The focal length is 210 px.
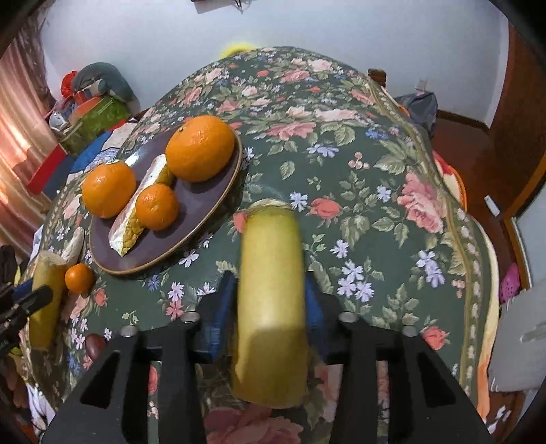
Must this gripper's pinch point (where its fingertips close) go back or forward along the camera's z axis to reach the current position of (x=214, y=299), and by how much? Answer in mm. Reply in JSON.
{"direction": "back", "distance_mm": 41}

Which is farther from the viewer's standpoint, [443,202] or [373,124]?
[373,124]

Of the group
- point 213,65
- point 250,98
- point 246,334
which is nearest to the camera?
point 246,334

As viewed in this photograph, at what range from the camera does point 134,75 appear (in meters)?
1.01

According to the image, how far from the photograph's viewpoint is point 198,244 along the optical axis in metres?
0.14

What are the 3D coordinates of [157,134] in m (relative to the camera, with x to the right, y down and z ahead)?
(-0.231, -0.195, 0.374)

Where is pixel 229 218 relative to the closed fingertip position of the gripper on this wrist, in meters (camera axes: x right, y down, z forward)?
(-0.028, -0.043, 0.024)

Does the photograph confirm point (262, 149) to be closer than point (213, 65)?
Yes

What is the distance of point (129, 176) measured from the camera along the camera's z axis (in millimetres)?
181

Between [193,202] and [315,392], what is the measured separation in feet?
0.54

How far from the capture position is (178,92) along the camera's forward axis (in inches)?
17.83

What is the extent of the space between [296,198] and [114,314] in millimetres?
173

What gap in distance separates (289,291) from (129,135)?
613 millimetres

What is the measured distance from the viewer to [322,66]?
1.209ft

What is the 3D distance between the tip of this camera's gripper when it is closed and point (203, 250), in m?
0.05

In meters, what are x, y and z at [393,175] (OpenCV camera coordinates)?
(0.112, -0.045, 0.158)

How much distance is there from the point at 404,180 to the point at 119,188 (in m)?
0.27

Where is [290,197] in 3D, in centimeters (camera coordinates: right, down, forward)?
(1.8, -2.2, 15.7)

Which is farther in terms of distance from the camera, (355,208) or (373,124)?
(373,124)

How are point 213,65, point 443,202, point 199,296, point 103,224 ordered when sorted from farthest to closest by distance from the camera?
point 213,65
point 103,224
point 443,202
point 199,296

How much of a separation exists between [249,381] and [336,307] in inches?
2.02

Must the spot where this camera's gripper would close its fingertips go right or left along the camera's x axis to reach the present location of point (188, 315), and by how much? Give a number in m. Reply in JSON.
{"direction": "left", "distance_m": 0.033}

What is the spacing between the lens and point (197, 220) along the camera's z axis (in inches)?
5.82

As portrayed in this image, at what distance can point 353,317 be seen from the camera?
75 millimetres

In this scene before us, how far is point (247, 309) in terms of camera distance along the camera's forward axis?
94 mm

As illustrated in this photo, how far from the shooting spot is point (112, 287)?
142mm

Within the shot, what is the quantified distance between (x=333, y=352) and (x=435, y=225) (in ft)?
0.47
